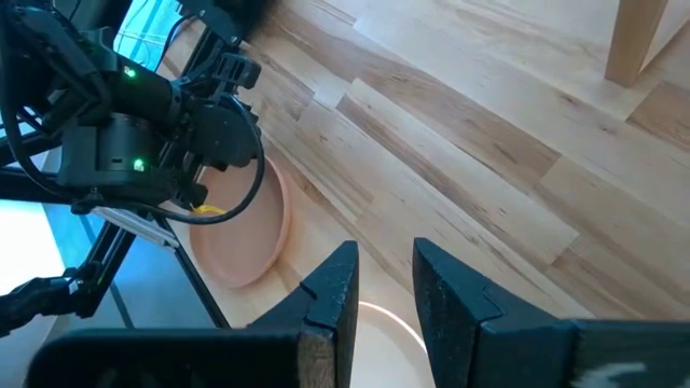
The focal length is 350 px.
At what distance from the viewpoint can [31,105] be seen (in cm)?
25.7

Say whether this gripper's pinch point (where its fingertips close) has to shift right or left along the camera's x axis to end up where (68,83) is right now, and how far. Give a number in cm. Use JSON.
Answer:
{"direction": "left", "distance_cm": 21.5}

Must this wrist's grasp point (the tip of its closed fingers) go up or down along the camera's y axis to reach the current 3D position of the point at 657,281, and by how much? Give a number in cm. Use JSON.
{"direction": "down", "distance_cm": 4.4}

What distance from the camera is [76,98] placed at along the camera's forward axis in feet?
0.833

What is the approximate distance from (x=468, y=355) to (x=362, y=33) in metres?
0.416

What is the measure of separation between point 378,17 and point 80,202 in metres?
0.351

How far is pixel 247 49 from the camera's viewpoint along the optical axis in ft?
1.726

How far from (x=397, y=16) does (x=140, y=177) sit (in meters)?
0.312

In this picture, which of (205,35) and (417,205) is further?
(205,35)

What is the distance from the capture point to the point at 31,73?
0.242 meters

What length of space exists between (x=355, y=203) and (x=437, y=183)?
9.6 centimetres

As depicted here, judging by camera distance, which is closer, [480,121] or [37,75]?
[37,75]

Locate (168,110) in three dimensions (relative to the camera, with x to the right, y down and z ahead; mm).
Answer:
(-169, -79, 322)

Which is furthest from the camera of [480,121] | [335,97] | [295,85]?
[295,85]

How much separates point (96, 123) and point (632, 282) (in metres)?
0.423

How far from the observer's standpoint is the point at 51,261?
2.777 metres

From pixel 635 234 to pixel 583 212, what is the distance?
0.119 feet

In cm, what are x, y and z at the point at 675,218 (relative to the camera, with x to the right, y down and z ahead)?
(23.4, 1.7, 25.1)

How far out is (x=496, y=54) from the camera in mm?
331

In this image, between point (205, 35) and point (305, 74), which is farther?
point (205, 35)

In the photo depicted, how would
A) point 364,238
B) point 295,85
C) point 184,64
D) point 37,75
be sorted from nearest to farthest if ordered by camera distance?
1. point 37,75
2. point 364,238
3. point 295,85
4. point 184,64

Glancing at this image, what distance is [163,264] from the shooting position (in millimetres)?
574

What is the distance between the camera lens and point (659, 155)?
0.259 metres

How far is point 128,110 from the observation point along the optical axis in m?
0.291

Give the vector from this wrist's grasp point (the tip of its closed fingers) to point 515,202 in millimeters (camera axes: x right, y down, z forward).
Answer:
(134, -12, 198)

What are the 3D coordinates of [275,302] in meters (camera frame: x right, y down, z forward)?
(-0.095, 0.134, 0.438)

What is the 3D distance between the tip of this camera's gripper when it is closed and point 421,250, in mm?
18
